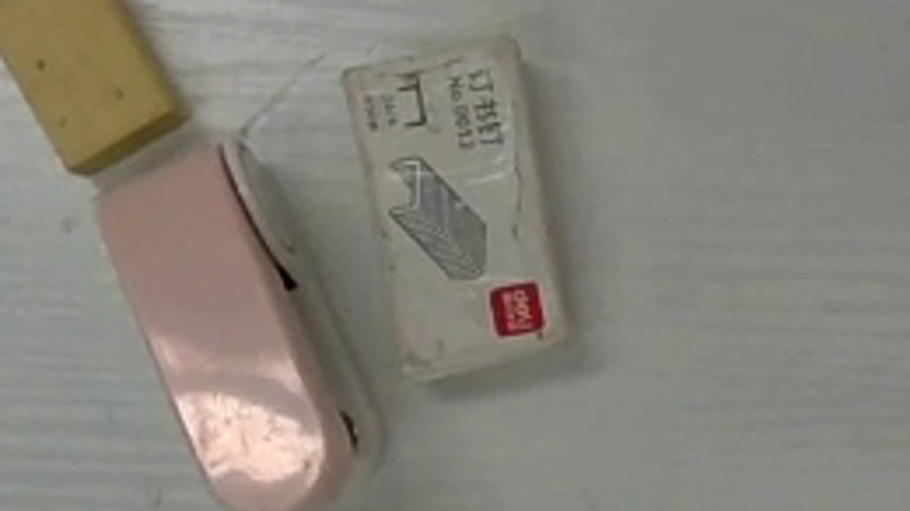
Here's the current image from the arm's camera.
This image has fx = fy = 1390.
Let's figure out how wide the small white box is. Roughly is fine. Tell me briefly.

Roughly 28mm.

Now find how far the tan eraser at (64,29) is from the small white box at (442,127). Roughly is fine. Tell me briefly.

The distance is about 67mm.

